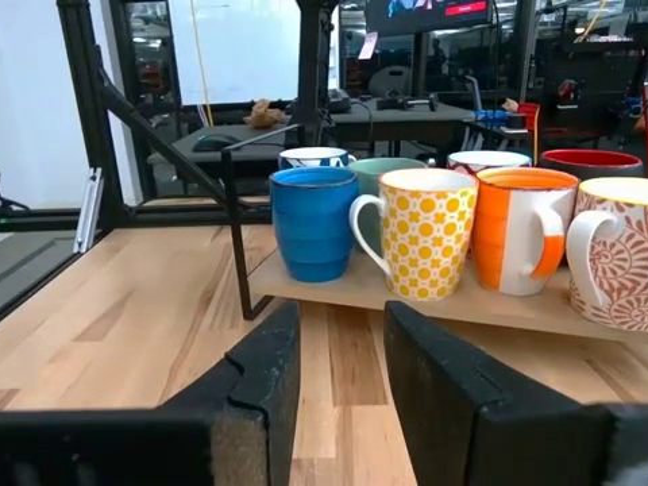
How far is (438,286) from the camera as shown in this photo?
394 mm

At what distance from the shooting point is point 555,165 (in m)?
0.434

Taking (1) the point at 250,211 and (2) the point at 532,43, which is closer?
(1) the point at 250,211

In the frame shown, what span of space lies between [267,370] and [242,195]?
0.889m

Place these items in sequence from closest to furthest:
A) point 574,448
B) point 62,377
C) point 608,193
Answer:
point 574,448 → point 608,193 → point 62,377

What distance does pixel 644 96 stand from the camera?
7.237 ft

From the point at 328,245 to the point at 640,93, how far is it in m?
2.516

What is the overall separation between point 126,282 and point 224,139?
0.646 metres

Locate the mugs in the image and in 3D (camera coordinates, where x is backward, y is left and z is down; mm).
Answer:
[432,231], at (-366, -89, -9)

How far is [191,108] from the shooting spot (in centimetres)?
286.1

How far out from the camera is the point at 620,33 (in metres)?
2.319

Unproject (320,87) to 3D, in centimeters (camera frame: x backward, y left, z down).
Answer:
(-70.9, 0.6, -25.2)

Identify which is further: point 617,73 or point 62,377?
point 617,73

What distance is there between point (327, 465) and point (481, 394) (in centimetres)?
26.0

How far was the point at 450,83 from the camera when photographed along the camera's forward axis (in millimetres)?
3663

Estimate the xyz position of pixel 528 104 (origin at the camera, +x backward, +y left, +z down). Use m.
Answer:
(-2.395, -1.098, -0.745)

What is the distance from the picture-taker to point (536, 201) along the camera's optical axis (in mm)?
355

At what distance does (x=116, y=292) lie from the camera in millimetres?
529
